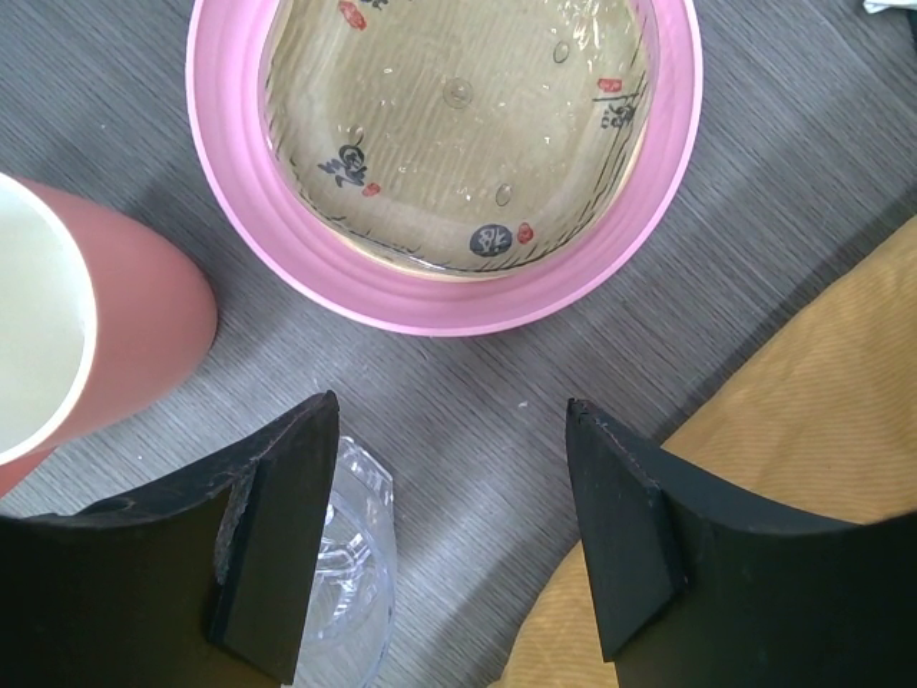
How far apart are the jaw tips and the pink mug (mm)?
95
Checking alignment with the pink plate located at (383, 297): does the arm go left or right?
left
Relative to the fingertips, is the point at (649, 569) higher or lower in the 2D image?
lower
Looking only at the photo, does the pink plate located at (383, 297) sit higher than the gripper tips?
yes
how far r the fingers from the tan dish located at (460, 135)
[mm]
132
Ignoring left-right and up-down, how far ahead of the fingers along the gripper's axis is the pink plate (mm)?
75
